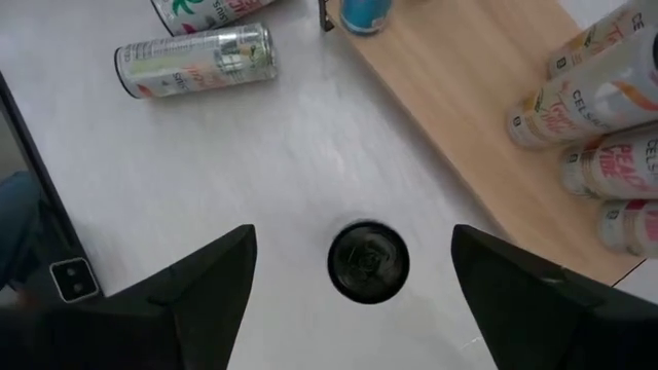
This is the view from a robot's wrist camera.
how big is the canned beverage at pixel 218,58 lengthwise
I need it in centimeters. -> 16.2cm
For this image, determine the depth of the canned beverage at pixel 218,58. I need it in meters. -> 0.337m
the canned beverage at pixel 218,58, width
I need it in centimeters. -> 5.4cm
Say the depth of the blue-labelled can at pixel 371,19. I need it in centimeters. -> 31.0cm
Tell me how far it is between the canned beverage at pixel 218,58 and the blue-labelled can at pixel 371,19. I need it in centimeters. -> 15.6cm
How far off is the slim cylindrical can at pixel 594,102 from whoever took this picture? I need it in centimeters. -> 22.5cm
